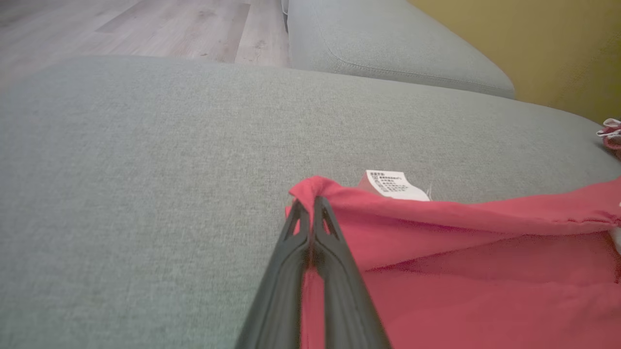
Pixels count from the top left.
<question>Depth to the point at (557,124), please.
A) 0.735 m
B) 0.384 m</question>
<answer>B</answer>
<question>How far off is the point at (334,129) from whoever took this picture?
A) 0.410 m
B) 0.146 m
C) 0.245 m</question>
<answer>C</answer>
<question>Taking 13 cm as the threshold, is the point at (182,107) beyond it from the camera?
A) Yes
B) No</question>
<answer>A</answer>
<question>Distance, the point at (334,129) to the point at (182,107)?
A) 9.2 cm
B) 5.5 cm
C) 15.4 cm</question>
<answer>C</answer>
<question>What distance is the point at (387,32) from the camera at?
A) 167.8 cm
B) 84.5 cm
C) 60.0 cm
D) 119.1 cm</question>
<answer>C</answer>
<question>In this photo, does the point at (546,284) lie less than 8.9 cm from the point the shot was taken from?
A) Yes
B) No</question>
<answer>B</answer>
